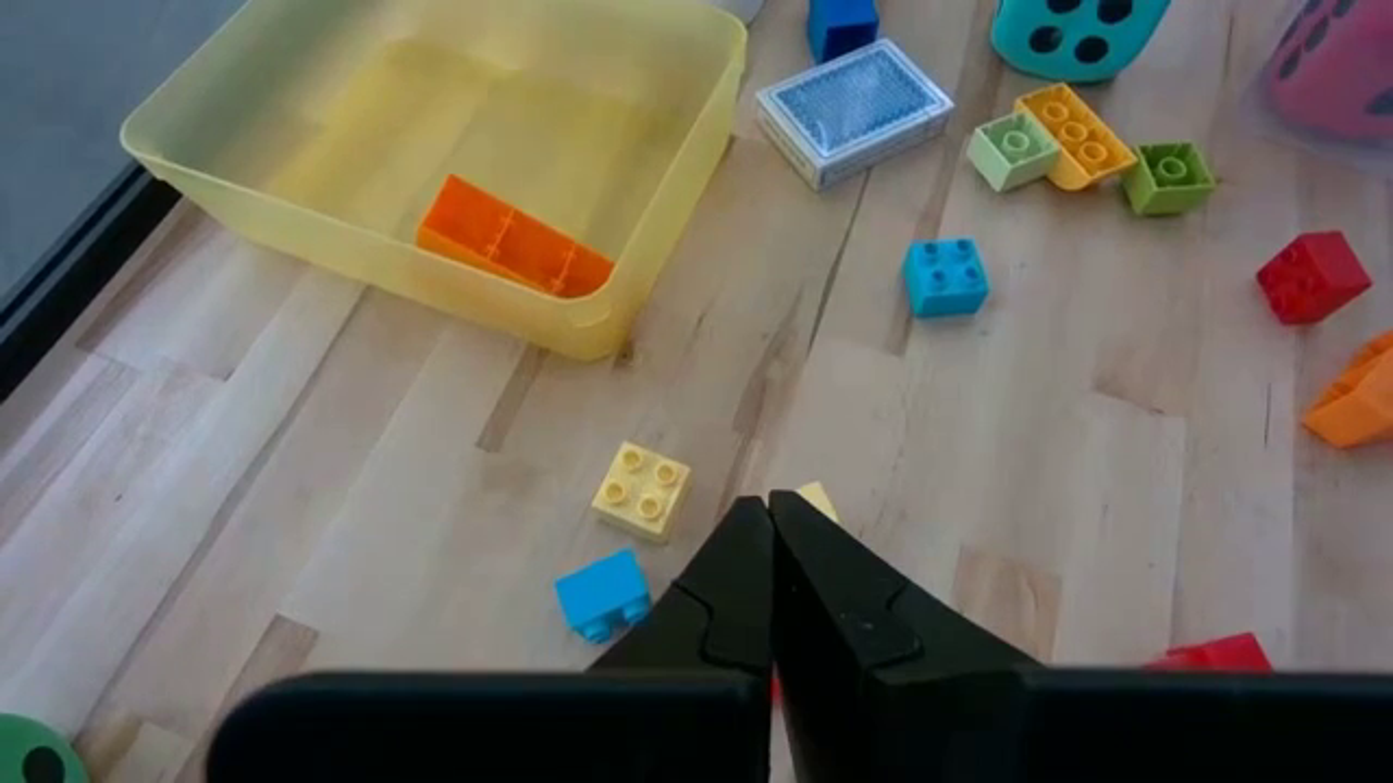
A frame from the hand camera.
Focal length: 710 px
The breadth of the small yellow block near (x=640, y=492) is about 0.032 m.
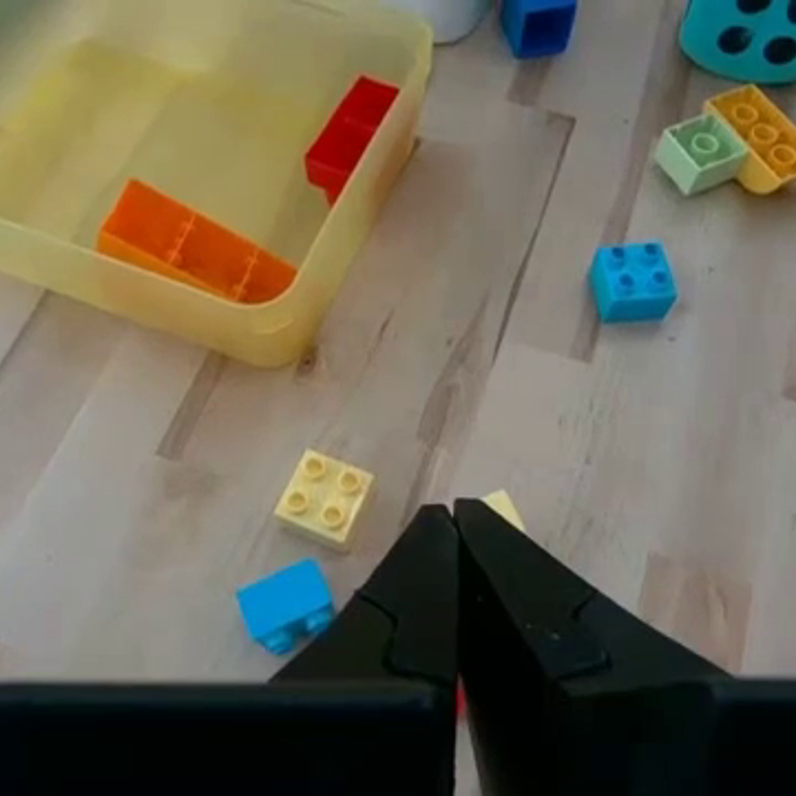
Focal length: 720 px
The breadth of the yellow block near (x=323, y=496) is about 0.031 m.
